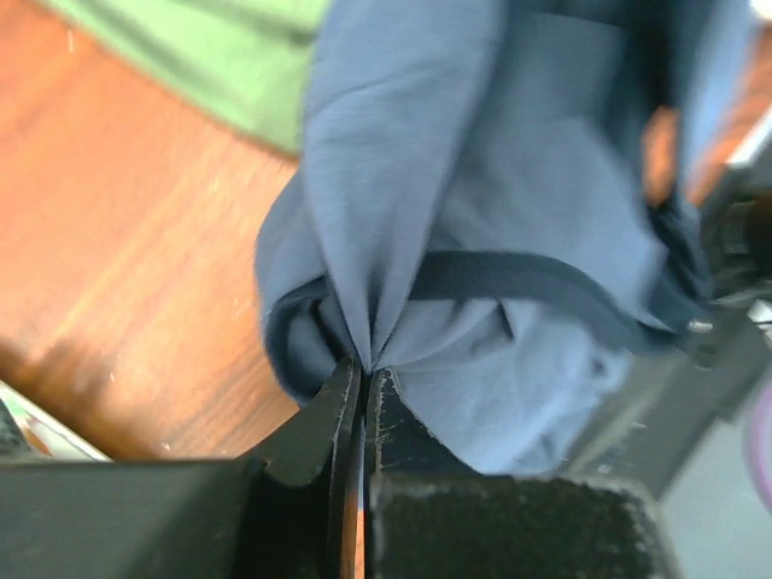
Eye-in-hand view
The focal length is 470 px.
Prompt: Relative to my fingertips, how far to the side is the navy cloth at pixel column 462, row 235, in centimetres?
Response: right 3.0

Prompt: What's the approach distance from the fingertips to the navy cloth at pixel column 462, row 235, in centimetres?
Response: 3.2

